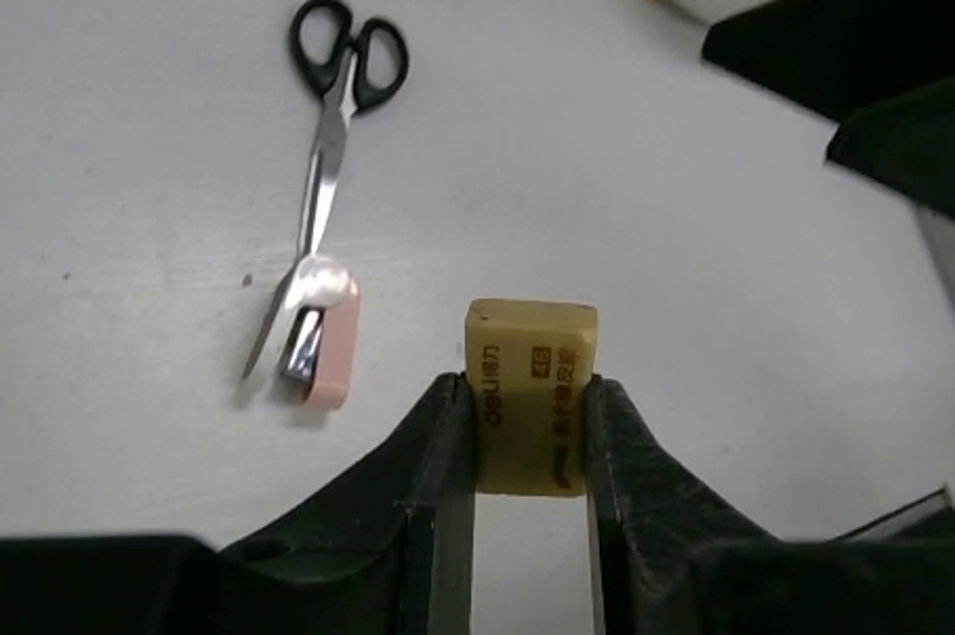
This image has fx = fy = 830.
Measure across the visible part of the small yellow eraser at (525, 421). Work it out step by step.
Physical span ≈ 3.5 cm
Opposite edges: (522, 492), (532, 301)
Span in the image = √((532 - 522)² + (492 - 301)²) = 191 px
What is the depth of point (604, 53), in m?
0.559
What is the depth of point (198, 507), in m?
0.325
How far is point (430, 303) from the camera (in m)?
0.416
